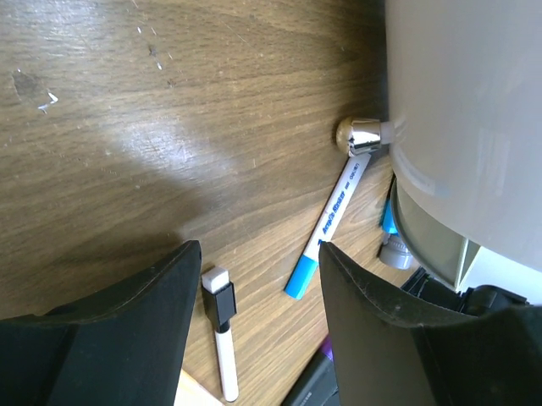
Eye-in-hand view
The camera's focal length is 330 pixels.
**How far does the camera sit from the blue-capped pen seen at (329, 223)? Give it in inches. A rough figure will do. Answer in JSON.**
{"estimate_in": 9}

**Next, the distance between the blue-capped pen seen at (329, 223) and the black-capped white pen seen at (221, 331). Give it in inches. A rough figure will do. Answer in JSON.**
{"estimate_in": 4}

**Report the depth value at the spot at pixel (107, 391). Give it in inches. A rough figure will do. Answer in JSON.**
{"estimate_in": 3}

**Is distance camera to the black-capped white pen seen at (221, 331) smaller than 3 in? Answer in JSON.**
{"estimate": false}

**Seen from the camera, which is farther off, the spot at pixel (179, 17) or the spot at pixel (413, 299)? Answer in JSON.**
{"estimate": "spot at pixel (179, 17)"}

**Kindly provide the distance between the spot at pixel (179, 17) and the spot at pixel (107, 391). Give it in inches. A rough figure will do. Answer in JSON.**
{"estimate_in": 5}

**camera to the spot at pixel (295, 208) distance pls
Give it in inches. A rough figure will do. Answer in JSON.**
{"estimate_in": 8}

**What's the camera depth reading for the spot at pixel (485, 139)? Give it in inches. A rough figure will do. Answer in JSON.**
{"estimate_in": 5}

